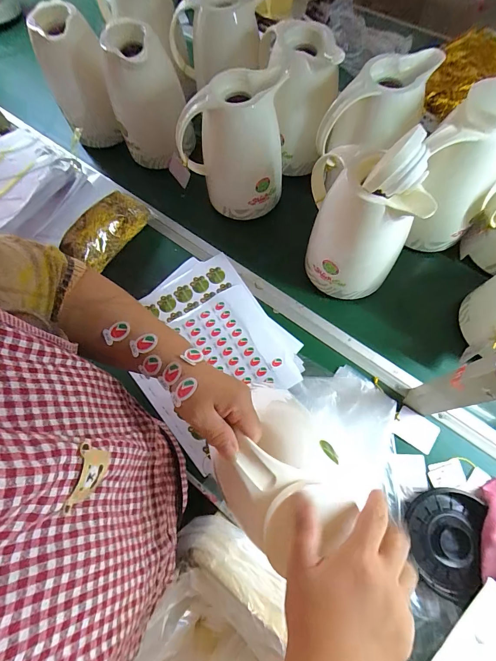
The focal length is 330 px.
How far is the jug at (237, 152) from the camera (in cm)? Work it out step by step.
Edge pixels: (235, 68), (235, 219)
Physical size ≈ 28.8 cm
Size in the image = 219 - 68 = 151 px
Distance = focal length × physical size / size in the image = 330 × 28.8 / 151 = 62.9 cm
